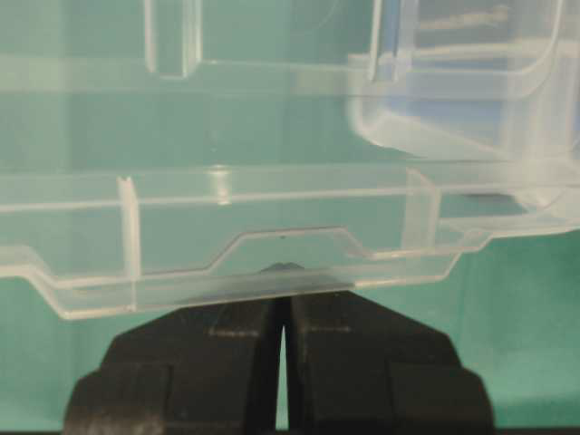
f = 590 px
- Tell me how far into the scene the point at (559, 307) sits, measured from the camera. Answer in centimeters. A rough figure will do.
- 41cm
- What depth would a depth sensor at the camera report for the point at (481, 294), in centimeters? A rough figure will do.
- 39cm
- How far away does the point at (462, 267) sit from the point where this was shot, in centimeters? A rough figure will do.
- 38cm
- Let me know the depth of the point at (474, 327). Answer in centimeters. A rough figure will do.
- 40cm
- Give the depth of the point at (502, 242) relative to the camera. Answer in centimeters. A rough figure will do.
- 38cm
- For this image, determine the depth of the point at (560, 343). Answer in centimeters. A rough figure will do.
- 42cm
